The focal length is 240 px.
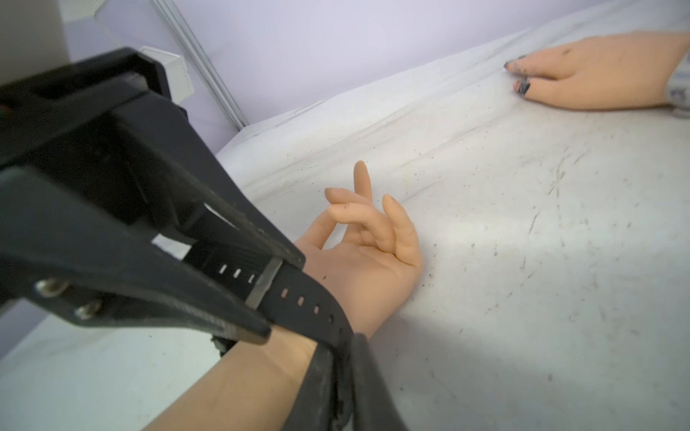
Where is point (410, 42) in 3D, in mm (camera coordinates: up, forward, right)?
(307, 474, 137)

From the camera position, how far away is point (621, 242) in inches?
5.32

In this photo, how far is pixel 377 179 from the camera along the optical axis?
10.58 inches

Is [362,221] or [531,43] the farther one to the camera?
[531,43]

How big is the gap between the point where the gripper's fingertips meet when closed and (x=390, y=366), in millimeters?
61

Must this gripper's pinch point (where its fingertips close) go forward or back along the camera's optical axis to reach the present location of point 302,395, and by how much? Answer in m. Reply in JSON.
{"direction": "back", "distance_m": 0.030}

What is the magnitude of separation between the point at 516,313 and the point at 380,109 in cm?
34.1

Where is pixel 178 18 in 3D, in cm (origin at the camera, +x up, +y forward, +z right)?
(43.7, 58.8, -39.8)

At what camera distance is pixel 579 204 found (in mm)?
159

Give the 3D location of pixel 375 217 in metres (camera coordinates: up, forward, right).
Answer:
(-0.004, 0.148, 0.021)

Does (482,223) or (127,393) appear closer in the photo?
(482,223)

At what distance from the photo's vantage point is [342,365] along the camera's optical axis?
0.09 m

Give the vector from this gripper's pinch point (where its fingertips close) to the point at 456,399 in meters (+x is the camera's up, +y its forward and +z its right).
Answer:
(-0.035, 0.022, 0.056)

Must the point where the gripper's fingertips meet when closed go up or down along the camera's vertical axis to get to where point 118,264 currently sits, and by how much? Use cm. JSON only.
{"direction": "up", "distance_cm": 3.8}

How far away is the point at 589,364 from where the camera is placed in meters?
0.11

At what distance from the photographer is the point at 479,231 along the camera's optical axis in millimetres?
175

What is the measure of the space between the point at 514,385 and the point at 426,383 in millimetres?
39

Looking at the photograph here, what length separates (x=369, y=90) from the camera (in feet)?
1.60

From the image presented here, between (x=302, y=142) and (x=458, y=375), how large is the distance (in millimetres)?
395

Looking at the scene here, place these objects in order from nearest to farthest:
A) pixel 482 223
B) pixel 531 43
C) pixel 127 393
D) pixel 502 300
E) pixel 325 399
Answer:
pixel 325 399 → pixel 502 300 → pixel 482 223 → pixel 127 393 → pixel 531 43

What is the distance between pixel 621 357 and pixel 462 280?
70 millimetres

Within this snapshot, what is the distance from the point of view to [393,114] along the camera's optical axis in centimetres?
36.6

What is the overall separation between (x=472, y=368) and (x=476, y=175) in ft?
0.48

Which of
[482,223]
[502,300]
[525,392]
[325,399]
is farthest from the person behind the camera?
[482,223]

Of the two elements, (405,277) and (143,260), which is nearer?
(143,260)

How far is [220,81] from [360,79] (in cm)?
40.8

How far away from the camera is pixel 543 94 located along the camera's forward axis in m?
0.23
